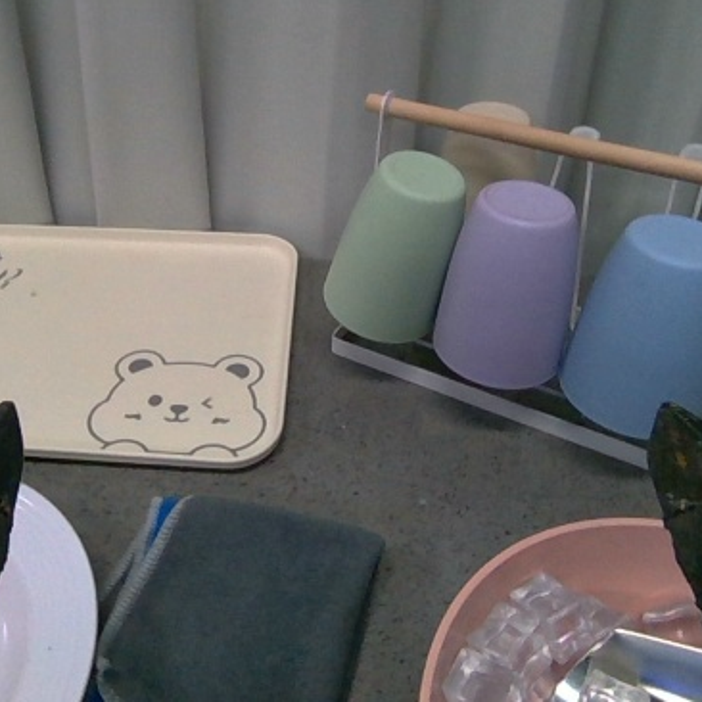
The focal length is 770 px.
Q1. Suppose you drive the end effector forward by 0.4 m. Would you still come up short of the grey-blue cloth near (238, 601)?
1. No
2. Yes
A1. 1

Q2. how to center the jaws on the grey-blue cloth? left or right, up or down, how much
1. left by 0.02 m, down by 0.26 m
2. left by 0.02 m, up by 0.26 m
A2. 1

